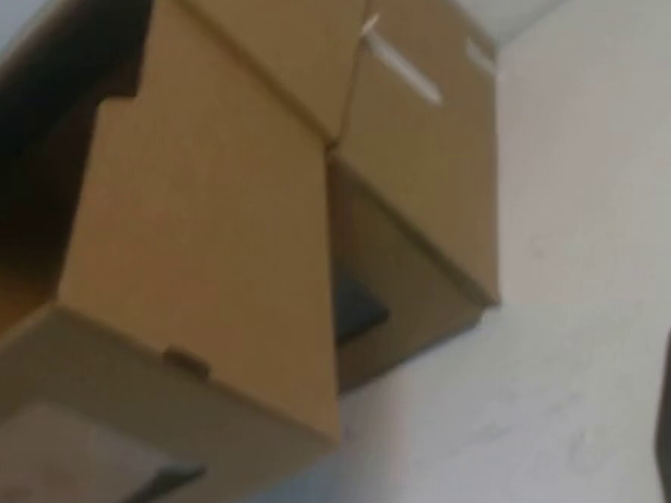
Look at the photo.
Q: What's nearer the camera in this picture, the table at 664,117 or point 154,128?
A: point 154,128
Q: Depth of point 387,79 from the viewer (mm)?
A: roughly 575 mm
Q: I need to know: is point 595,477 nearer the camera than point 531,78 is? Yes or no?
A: yes
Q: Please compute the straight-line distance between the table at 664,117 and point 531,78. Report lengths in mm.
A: roughly 174 mm
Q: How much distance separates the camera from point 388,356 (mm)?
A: roughly 567 mm
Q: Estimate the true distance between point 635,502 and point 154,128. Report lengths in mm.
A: roughly 249 mm
